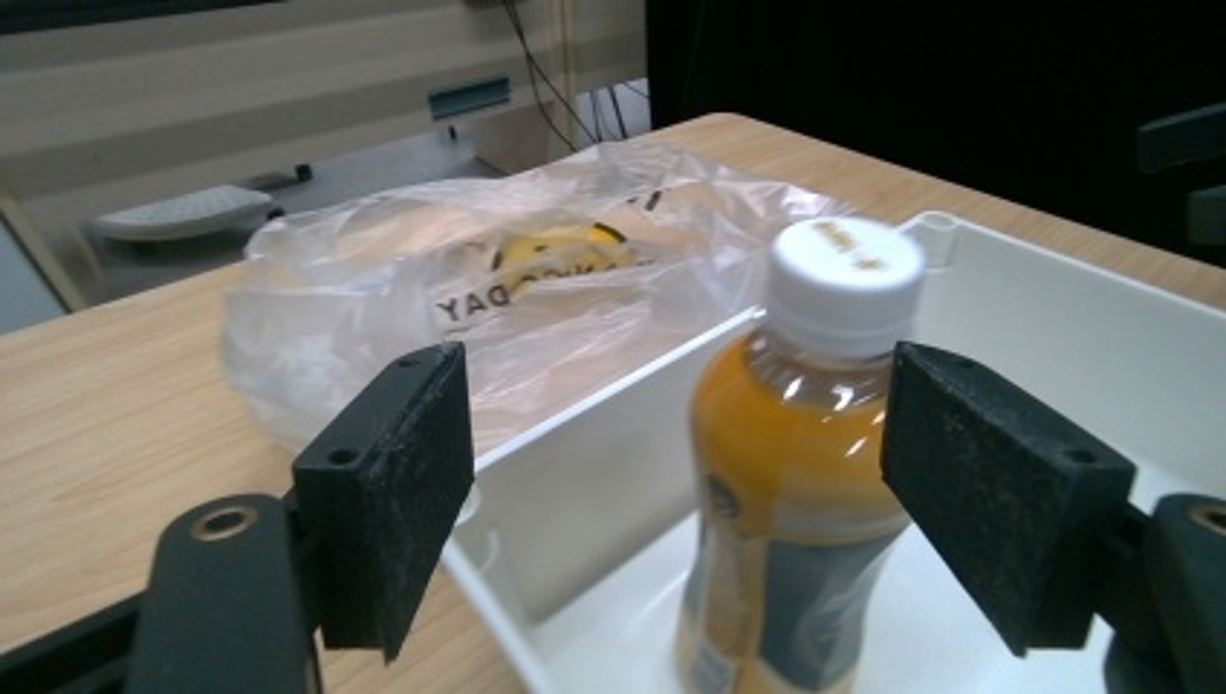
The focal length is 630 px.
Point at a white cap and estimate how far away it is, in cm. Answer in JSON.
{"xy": [845, 279], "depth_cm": 12.0}
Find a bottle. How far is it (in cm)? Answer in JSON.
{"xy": [802, 513], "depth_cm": 13.3}
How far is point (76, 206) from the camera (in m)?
1.15
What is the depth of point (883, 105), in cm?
141.1
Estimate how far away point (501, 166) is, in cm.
206.3
